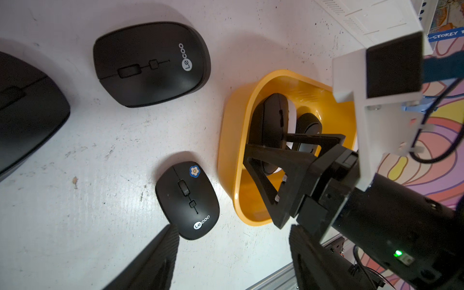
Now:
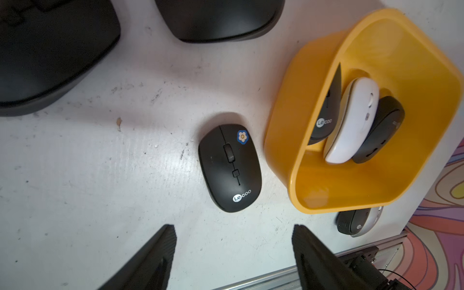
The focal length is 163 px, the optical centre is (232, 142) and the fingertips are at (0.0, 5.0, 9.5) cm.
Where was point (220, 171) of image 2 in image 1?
[178, 205]
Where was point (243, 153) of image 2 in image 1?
[197, 185]
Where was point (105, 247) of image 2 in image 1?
out of view
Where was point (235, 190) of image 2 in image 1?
[195, 219]
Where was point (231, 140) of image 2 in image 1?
[184, 176]
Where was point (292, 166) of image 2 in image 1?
[234, 186]
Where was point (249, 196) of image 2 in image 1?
[208, 221]
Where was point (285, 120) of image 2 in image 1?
[227, 152]
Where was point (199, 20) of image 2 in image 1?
[143, 90]
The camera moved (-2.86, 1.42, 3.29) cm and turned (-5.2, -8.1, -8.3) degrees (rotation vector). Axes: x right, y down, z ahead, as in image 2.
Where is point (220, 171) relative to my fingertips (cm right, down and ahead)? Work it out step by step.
In image 1: (178, 205)
Lens distortion: small
Corrected for the turn = (178, 205) rotated by (5.2, 8.1, 8.3) degrees = (197, 180)
Shift in x = 197 - 220 = -23 px
Pixels from centre = 197 - 232 = -35 px
Depth = (focal length * move right - pixels from centre * move ahead) / shift = (163 * (-2.86) - (-35) * 3.29) / (-23) = (-466.18 - (-115.15)) / (-23) = -351.03 / (-23) = 15.3 cm
Right of the camera = (x - centre x) * depth / focal length = (220 - 232) * 15.3 / 163 = -1.1 cm
Down from the camera = (y - centre y) * depth / focal length = (171 - 142) * 15.3 / 163 = 2.7 cm
From the fingertips = (right, down, depth) - fingertips = (-1.1, 2.7, 15.3) - (0.0, 5.0, 9.5) = (-1.1, -2.3, 5.8) cm
Between the fingers? no
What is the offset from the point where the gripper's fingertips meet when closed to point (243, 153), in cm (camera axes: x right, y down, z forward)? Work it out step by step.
In image 1: (197, 185)
Lens distortion: small
Corrected for the turn = (197, 185) rotated by (5.2, 8.1, 8.3) degrees = (216, 165)
Shift in x = 216 - 243 = -27 px
Pixels from centre = 216 - 232 = -16 px
Depth = (focal length * move right - pixels from centre * move ahead) / shift = (163 * (-2.86) - (-16) * 3.29) / (-27) = (-466.18 - (-52.64)) / (-27) = -413.54 / (-27) = 15.3 cm
Right of the camera = (x - centre x) * depth / focal length = (243 - 232) * 15.3 / 163 = 1.0 cm
Down from the camera = (y - centre y) * depth / focal length = (153 - 142) * 15.3 / 163 = 1.0 cm
From the fingertips = (right, down, depth) - fingertips = (1.0, 1.0, 15.3) - (0.0, 5.0, 9.5) = (1.0, -4.0, 5.8) cm
Between the fingers? no
